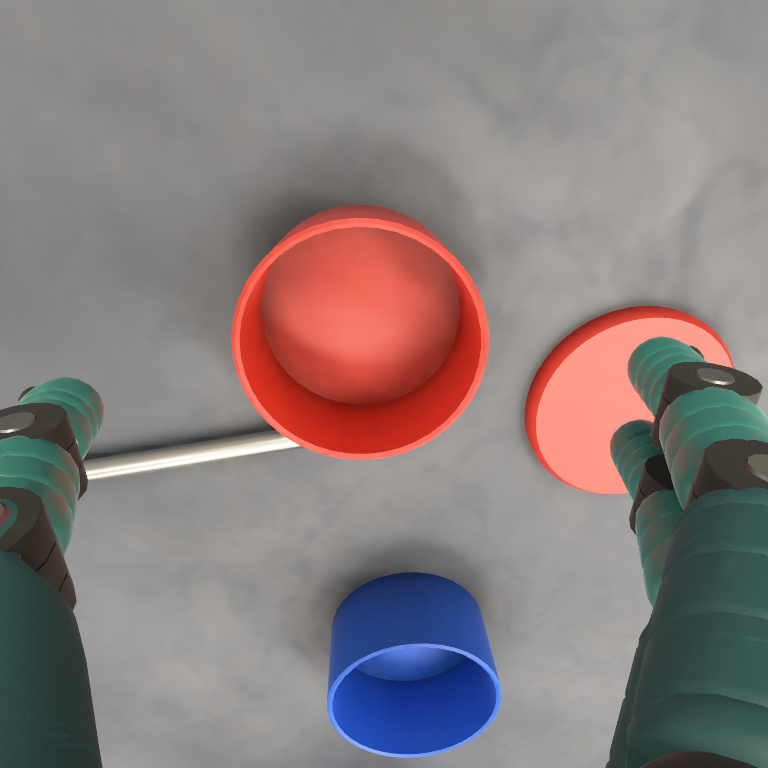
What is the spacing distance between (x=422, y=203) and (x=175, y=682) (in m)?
0.35

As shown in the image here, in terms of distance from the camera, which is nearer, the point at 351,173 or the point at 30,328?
the point at 351,173

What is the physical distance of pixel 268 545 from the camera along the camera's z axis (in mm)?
299

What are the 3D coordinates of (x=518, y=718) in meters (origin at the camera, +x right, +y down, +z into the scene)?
(0.101, 0.250, 0.377)

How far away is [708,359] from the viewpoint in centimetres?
24.9

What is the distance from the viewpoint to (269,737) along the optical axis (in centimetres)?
37.4

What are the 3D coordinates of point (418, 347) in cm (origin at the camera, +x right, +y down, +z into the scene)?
(1.7, -1.8, 24.8)

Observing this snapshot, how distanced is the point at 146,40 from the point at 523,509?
11.32 inches

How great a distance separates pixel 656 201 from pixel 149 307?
0.24m

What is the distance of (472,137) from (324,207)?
6.9cm

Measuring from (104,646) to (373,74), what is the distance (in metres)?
0.37

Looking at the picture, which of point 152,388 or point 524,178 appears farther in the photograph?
point 152,388

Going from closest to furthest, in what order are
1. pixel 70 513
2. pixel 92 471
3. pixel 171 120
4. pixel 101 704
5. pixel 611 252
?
pixel 70 513 < pixel 171 120 < pixel 611 252 < pixel 92 471 < pixel 101 704

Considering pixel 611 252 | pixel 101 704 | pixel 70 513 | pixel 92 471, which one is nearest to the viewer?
pixel 70 513

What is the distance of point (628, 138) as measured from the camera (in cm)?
21.5

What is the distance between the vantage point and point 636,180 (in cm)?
22.2

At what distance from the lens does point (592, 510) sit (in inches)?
11.74

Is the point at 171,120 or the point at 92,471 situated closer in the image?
the point at 171,120

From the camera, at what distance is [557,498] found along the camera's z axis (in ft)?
0.96

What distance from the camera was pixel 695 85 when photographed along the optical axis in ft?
0.68

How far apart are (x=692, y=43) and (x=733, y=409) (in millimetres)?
193

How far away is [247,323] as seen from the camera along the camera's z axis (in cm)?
20.5

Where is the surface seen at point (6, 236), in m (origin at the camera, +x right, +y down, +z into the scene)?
(-0.166, -0.065, 0.221)
